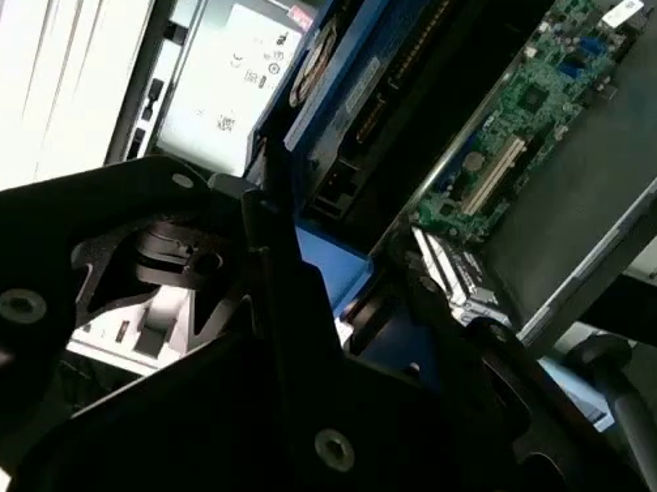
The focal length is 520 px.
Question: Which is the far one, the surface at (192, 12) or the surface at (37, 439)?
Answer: the surface at (192, 12)

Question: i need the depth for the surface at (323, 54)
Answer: ~17.6 cm

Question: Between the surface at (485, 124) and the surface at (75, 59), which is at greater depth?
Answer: the surface at (485, 124)

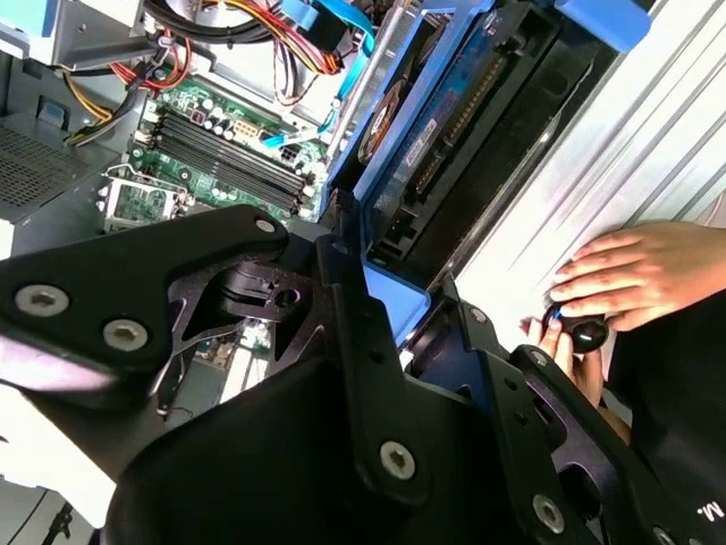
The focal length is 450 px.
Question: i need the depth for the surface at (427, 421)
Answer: ~8.3 cm

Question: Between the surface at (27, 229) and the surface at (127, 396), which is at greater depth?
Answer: the surface at (27, 229)

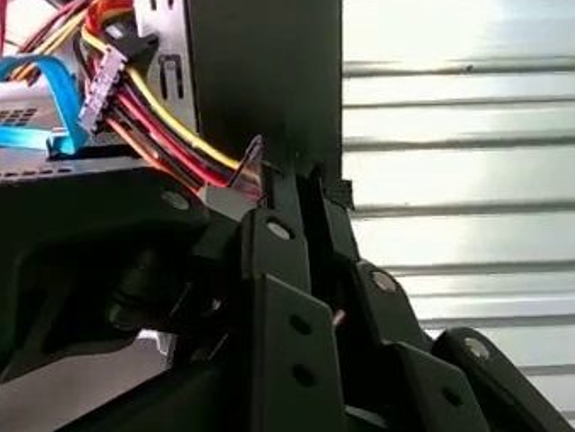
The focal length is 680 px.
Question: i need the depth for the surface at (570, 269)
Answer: ~42.7 cm

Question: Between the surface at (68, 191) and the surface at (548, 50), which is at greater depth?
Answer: the surface at (548, 50)

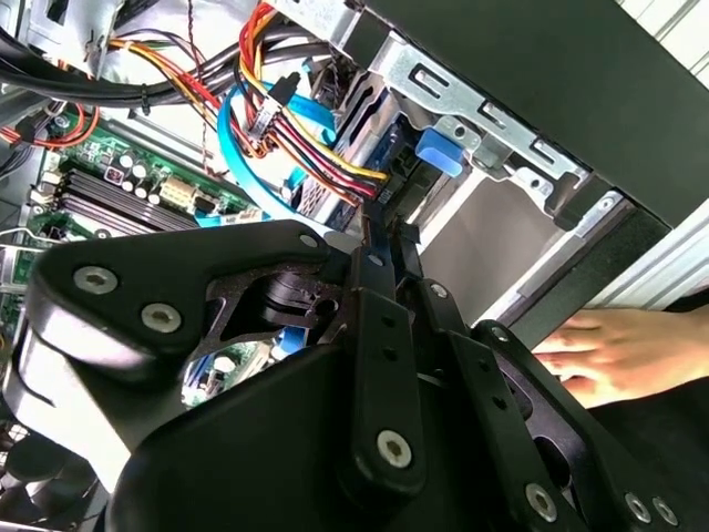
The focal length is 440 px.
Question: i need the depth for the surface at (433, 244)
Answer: ~30.8 cm

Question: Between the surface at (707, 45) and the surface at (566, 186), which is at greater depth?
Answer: the surface at (707, 45)

